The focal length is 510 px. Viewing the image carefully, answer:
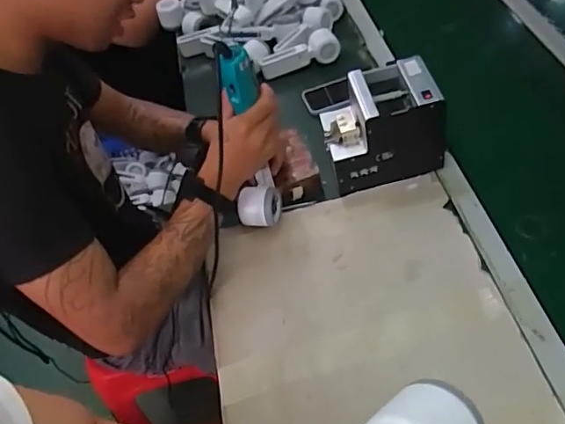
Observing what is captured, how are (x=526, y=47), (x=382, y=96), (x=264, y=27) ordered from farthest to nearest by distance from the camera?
(x=264, y=27), (x=526, y=47), (x=382, y=96)

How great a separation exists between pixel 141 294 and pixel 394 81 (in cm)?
49.4

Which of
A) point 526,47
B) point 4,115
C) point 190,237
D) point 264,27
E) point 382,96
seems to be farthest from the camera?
point 264,27

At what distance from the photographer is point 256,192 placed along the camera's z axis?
782mm

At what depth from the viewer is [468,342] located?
62.0 centimetres

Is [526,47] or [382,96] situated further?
[526,47]

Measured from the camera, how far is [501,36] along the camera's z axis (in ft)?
3.401

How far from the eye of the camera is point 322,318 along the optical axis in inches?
28.10

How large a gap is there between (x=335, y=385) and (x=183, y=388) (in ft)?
1.606

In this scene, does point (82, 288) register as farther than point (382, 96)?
No

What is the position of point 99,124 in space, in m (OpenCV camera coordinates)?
(-0.303, -0.144, 0.924)

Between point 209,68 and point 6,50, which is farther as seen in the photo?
point 209,68

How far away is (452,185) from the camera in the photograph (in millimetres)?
801

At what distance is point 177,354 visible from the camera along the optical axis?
89.7cm

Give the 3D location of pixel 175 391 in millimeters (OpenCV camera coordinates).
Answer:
(-215, 367, 1041)

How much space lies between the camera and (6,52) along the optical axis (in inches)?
24.67

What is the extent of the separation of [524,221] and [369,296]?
27.1 centimetres

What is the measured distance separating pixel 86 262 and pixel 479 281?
1.658ft

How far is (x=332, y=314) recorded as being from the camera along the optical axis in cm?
71.3

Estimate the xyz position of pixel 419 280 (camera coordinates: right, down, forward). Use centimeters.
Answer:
(19.4, 9.7, 69.6)

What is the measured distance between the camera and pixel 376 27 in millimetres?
1160

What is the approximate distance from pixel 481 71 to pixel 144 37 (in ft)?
2.641

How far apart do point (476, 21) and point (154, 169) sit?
0.873 metres
